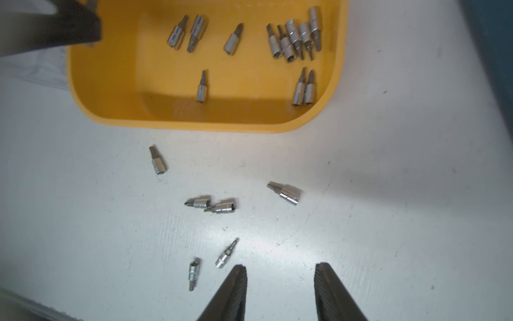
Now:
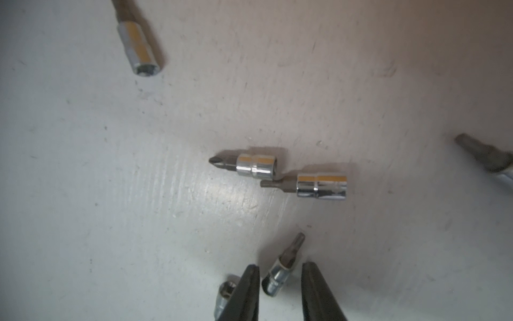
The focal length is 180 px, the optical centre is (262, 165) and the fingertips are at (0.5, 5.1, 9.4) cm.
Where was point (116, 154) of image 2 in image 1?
[146, 206]
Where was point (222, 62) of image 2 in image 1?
[188, 167]
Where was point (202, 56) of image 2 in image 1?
[180, 165]
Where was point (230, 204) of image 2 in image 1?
[193, 222]
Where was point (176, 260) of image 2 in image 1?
[171, 254]
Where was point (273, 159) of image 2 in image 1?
[208, 200]
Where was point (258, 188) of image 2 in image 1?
[203, 213]
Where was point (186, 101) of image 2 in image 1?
[175, 181]
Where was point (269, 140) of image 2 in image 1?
[207, 192]
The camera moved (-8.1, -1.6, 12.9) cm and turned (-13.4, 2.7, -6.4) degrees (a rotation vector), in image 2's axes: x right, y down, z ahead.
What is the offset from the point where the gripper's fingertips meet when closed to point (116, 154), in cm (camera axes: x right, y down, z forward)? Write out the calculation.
Same point in image 1: (146, 206)
Lens distortion: small
Corrected for the turn = (146, 206) rotated by (13.4, -2.7, 6.4) degrees = (134, 150)
Parallax in x = 134 - 116 = 18 px
Pixels from centre = 134 - 262 = -128 px
Depth = (focal length × move right - pixels from centre × move ahead) / parallax = (180 × (-8.1) - (-128) × 12.9) / 18 = (-1458 - (-1651.2)) / 18 = 193.2 / 18 = 10.7 cm
Right of the camera = (x - centre x) × depth / focal length = (116 - 262) × 10.7 / 180 = -8.7 cm
Down from the camera = (y - centre y) × depth / focal length = (154 - 165) × 10.7 / 180 = -0.7 cm
Offset = (right, down, depth) - fingertips = (-8.7, -0.7, 10.7) - (0.5, 5.1, 9.4) = (-9.2, -5.8, 1.3) cm
Would the fingertips close on that exact spot? no
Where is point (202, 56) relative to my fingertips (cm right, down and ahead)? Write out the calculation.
Same point in image 1: (180, 165)
Lens distortion: small, but non-square pixels can throw off triangulation
Depth by eye ≈ 8.2 cm
Right of the camera ≈ -2.8 cm
Down from the camera ≈ -4.6 cm
Offset = (right, down, depth) - fingertips = (-2.8, -4.6, 8.2) - (0.5, 5.1, 9.4) = (-3.3, -9.7, -1.2) cm
Would the fingertips close on that exact spot? no
